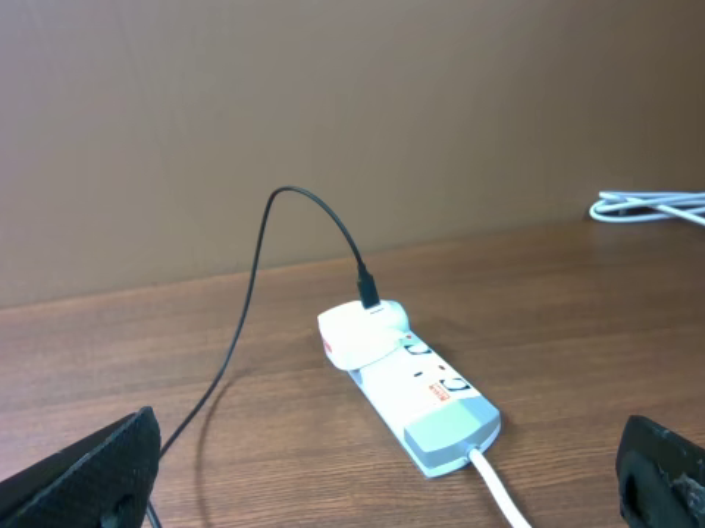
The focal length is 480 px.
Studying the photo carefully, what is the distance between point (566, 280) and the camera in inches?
19.19

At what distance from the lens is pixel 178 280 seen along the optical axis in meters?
0.664

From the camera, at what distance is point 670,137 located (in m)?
0.581

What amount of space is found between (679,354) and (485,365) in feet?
0.503

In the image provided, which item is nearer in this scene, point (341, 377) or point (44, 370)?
point (341, 377)

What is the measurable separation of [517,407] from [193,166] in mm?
464

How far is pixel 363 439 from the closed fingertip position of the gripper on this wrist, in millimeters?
265

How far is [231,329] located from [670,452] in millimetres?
483

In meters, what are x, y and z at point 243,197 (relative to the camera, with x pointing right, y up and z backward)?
(-0.137, 0.085, -0.615)

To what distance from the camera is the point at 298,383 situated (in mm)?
415

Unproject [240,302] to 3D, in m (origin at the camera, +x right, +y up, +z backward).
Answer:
(-0.130, -0.046, -0.571)

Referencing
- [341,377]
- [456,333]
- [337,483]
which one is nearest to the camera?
[337,483]

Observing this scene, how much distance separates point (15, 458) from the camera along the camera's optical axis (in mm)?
396

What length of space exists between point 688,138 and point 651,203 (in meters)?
0.100

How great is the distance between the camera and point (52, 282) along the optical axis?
0.665m

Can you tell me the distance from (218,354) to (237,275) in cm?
18.4

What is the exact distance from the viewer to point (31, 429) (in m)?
0.426

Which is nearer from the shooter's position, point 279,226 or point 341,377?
point 341,377

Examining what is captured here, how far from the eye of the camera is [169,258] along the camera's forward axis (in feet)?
2.136

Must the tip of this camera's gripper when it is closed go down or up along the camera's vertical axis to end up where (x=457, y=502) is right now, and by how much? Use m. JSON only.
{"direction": "down", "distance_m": 0.109}

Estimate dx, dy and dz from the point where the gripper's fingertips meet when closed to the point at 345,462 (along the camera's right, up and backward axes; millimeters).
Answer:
(-11, -102, -232)

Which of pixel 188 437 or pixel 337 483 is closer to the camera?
pixel 337 483

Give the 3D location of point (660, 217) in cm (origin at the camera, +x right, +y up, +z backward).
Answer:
(39.7, 6.0, -58.2)

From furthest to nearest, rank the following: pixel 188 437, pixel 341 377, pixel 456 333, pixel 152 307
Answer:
pixel 152 307, pixel 456 333, pixel 341 377, pixel 188 437

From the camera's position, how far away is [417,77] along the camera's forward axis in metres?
0.553

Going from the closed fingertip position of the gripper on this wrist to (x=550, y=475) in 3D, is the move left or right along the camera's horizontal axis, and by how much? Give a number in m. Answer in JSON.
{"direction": "right", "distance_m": 0.115}

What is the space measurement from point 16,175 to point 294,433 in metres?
0.493
